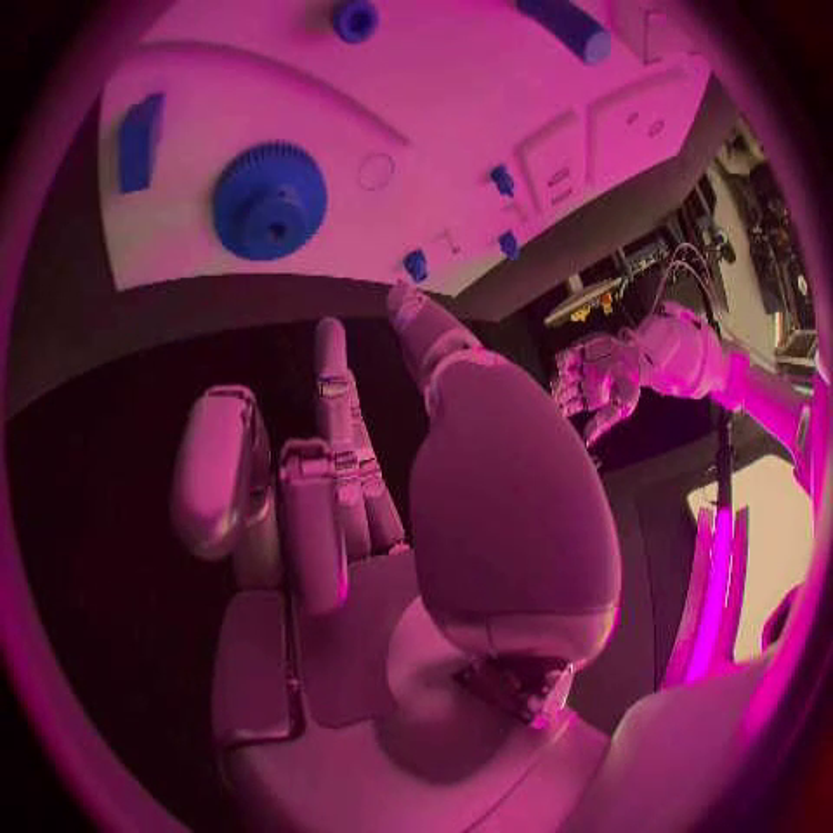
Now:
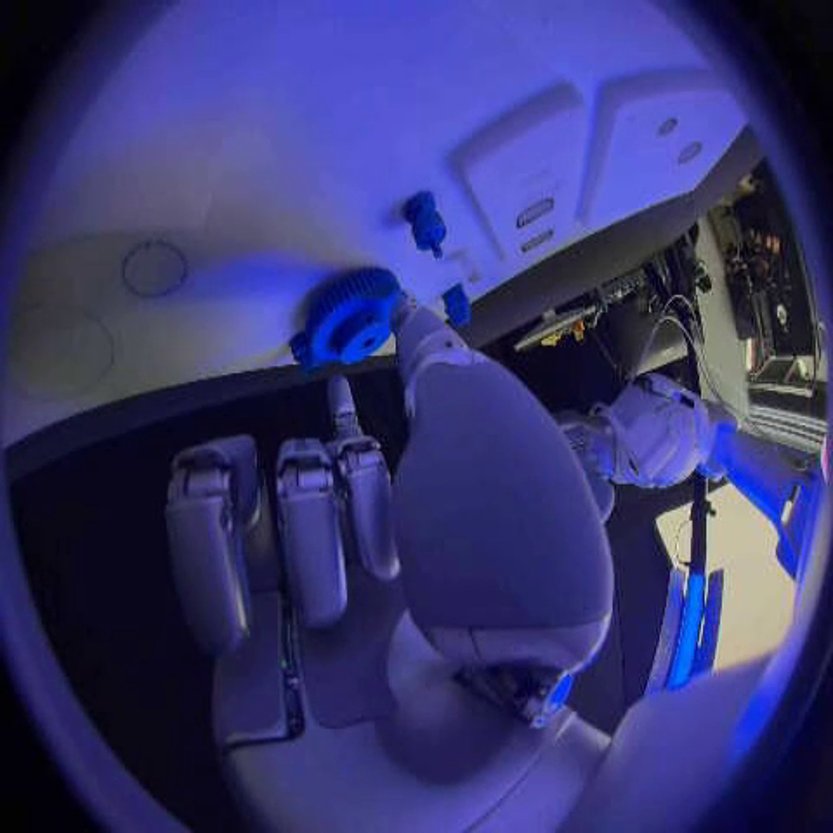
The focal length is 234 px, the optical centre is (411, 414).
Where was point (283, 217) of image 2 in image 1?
[442, 166]
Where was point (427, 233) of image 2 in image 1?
[504, 185]
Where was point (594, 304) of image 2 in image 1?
[620, 276]
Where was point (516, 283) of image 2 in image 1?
[548, 236]
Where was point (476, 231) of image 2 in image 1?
[525, 190]
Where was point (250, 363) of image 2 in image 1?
[373, 272]
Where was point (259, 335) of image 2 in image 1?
[392, 245]
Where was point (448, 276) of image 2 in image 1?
[505, 223]
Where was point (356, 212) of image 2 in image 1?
[471, 171]
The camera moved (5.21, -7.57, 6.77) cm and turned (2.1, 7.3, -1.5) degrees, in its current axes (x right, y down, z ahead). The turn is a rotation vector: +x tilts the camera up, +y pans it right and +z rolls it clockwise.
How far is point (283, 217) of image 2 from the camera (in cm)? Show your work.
Same point in image 1: (442, 166)
Lens distortion: too large to triangulate
Estimated depth: about 6.2 cm
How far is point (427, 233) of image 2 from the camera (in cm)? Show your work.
Same point in image 1: (504, 185)
Lens distortion: too large to triangulate
Estimated depth: about 8.3 cm
